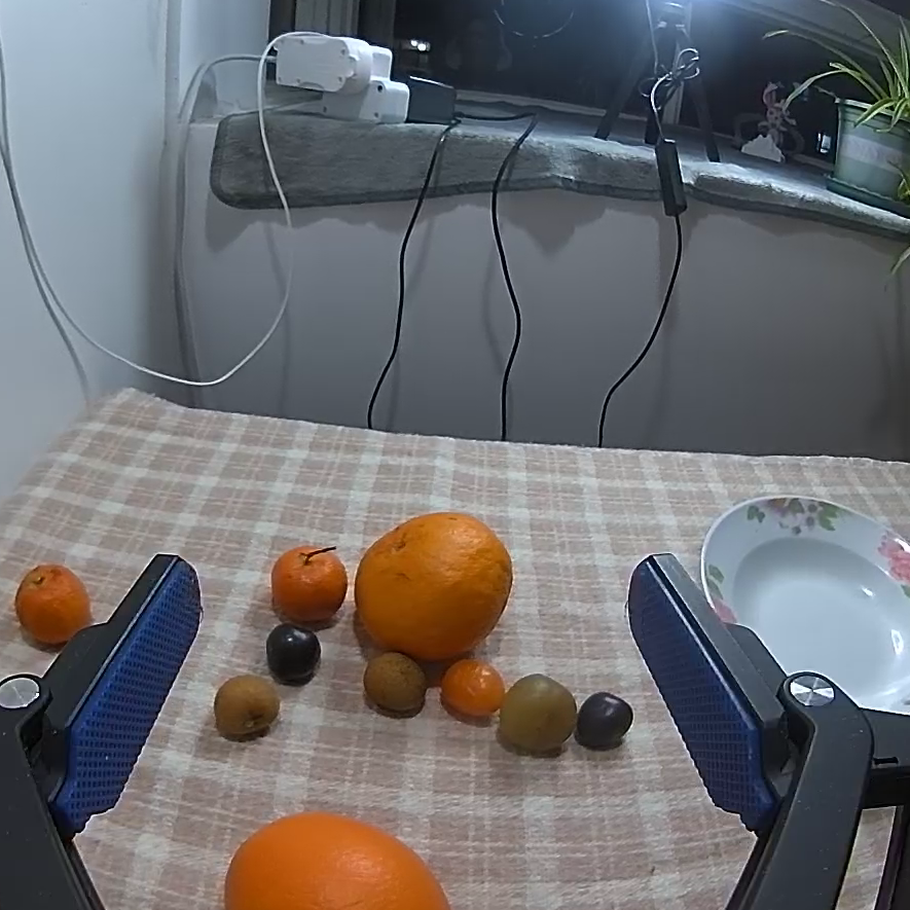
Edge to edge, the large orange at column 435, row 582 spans 7.0 cm.
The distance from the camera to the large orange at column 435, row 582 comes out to 25.5 cm.
